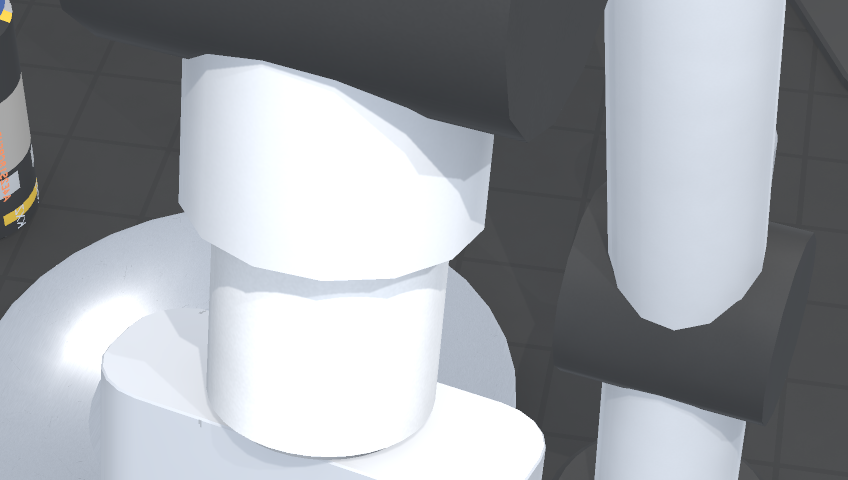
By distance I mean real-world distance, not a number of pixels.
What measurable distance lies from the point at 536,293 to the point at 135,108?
26.6cm

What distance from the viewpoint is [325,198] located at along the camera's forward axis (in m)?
0.429

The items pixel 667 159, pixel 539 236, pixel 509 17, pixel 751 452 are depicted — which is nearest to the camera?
pixel 509 17

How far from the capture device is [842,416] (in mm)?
1125

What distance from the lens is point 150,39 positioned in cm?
43.0

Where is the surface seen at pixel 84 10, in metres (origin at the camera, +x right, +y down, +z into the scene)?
(-0.063, -0.042, 0.424)

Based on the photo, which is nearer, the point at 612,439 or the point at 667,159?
the point at 667,159

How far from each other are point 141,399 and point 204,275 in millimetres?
698

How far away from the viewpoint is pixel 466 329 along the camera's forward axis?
114.3cm

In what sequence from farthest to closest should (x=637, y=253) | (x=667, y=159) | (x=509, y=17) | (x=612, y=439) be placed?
(x=612, y=439)
(x=637, y=253)
(x=667, y=159)
(x=509, y=17)

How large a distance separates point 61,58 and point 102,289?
0.213m

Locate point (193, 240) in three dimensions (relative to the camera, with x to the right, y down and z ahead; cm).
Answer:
(-11.9, 0.0, 119.2)

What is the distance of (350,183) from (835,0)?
0.973 m

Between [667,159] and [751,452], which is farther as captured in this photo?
[751,452]

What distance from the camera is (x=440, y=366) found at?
113.3cm

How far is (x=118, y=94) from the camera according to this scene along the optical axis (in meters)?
1.307

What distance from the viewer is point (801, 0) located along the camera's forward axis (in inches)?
53.45

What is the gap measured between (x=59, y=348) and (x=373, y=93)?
0.747 meters

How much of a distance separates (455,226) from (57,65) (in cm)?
91.2

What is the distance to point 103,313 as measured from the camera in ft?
3.808

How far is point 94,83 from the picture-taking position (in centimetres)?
131.4

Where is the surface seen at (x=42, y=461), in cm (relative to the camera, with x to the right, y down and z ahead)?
(-18.0, 10.4, 108.5)
